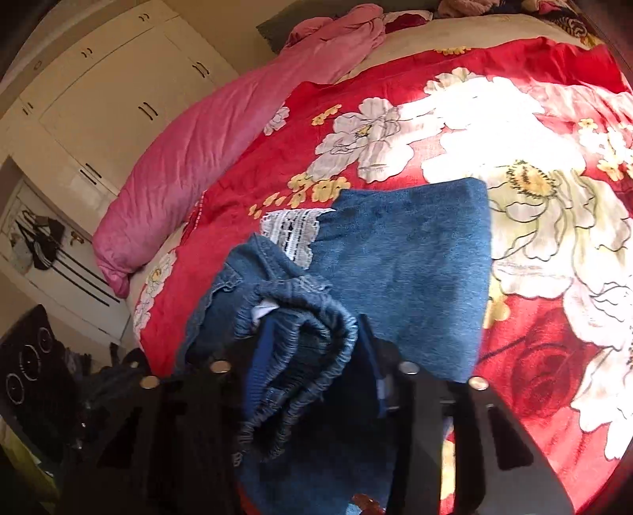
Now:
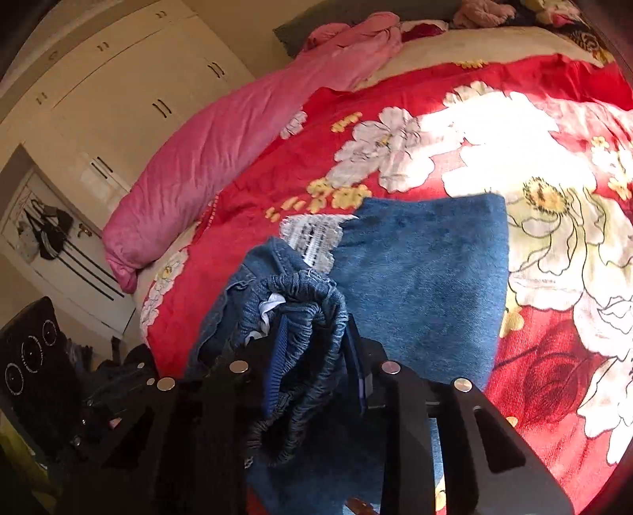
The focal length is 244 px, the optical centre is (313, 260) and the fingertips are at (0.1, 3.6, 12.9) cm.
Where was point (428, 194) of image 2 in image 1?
[407, 182]
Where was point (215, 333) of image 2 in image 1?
[198, 334]
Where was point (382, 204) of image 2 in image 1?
[359, 195]
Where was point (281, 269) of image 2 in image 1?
[268, 268]
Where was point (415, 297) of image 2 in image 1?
[394, 290]
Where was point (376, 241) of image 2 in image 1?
[353, 233]
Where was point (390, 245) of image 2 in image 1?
[367, 237]
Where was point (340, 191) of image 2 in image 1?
[319, 184]
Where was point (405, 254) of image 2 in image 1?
[383, 245]
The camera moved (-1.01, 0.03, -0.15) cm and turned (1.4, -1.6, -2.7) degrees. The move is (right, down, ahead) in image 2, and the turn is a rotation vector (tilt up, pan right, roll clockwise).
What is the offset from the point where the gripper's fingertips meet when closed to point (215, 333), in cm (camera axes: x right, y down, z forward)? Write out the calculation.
Same point in image 1: (198, 334)
Lens distortion: too large to triangulate
Depth by eye ≈ 15.2 cm
Right of the camera ≈ -6.8 cm
Down from the camera ≈ 5.0 cm
Offset = (right, down, depth) - fingertips = (-6.8, 5.0, 15.2) - (0.1, 3.6, 12.9) = (-6.9, 1.4, 2.3) cm
Between the fingers? no
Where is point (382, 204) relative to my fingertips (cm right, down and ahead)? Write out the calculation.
Same point in image 1: (359, 195)
Lens distortion: too large to triangulate
Depth by eye ≈ 16.8 cm
Right of the camera ≈ 5.0 cm
Down from the camera ≈ -4.1 cm
Offset = (right, down, depth) - fingertips = (5.0, -4.1, 16.8) - (0.1, 3.6, 12.9) = (4.9, -7.7, 3.9) cm
Between the fingers? no
